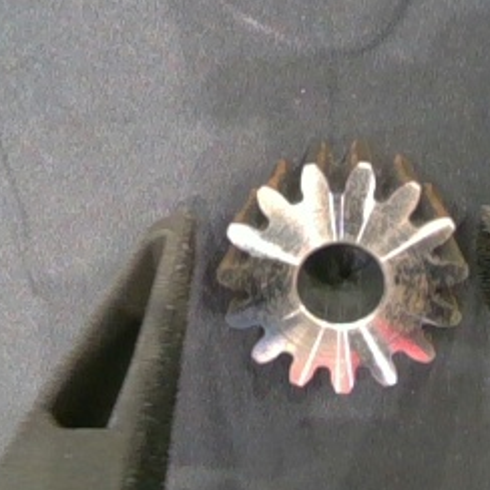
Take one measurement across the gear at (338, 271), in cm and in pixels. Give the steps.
True span ≈ 4.1 cm
Endpoints: (253, 326), (441, 207)
Apparent span = √((441 − 253)² + (326 − 207)²) = 222 px
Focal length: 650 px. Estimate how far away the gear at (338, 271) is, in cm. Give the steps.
Depth = focal length × true span ÷ apparent span = 650 × 4.1 ÷ 222 = 12.0 cm
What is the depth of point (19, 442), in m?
0.07
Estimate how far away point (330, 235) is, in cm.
11.7
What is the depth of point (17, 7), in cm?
12.5
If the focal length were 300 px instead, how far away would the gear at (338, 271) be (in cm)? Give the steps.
Depth = focal length × true span ÷ apparent span = 300 × 4.1 ÷ 222 = 5.5 cm
